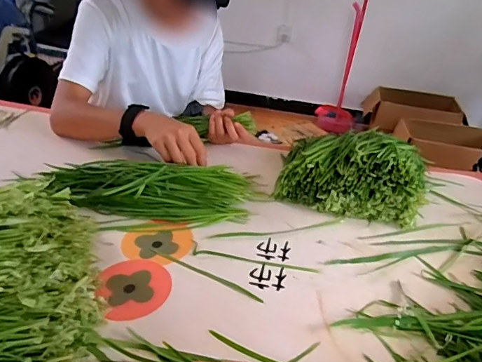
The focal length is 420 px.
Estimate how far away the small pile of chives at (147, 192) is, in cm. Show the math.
Edges: (39, 173), (254, 188)
Actual size ≈ 34.0 cm
Apparent size = √((254 - 39)² + (188 - 173)²) = 216 px
Depth = focal length × actual size / apparent size = 420 × 34.0 / 216 = 66.1 cm
